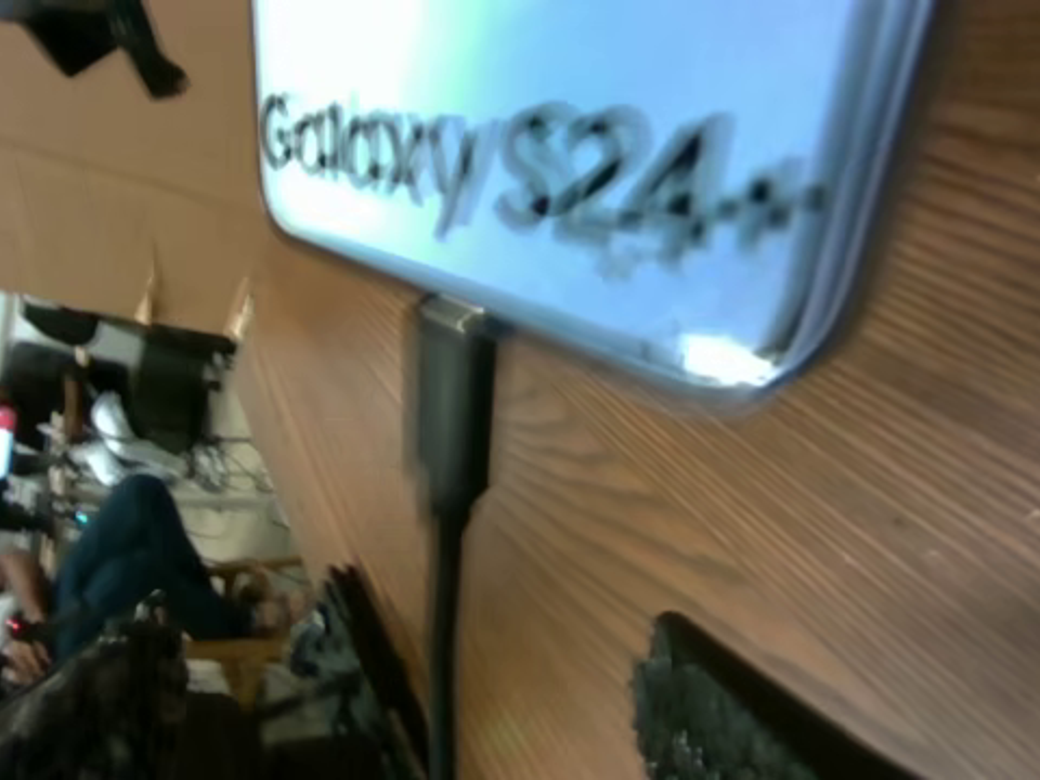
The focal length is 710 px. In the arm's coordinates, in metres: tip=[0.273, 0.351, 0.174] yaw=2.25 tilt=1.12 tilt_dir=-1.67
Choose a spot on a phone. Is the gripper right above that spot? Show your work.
Phone: at (599, 163)
Going straight down, the gripper lands at: (972, 611)
Offset right in the image ≈ 0.055 m, after correcting for the viewing angle (in raw pixels, the point is left of the landing spot)
Offset up in the image ≈ 0.036 m
Image right, in the arm's axes = (cos(yaw), sin(yaw)) = (cos(2.25), sin(2.25)) = (-0.628, 0.778)
Image up, in the arm's axes = (-sin(yaw), cos(yaw)) = (-0.778, -0.628)
Move = offset right * image right + offset up * image up = 0.055 * (-0.628, 0.778) + 0.036 * (-0.778, -0.628) = (-0.063, 0.020) m
New position = tip + move = (0.273, 0.351) + (-0.063, 0.020) = (0.210, 0.371) m
Distance to move = sqrt((-0.063)^2 + 0.020^2) = 0.066 m
Lined up (within 0.02 m)? 0.066 >= 0.02, so no
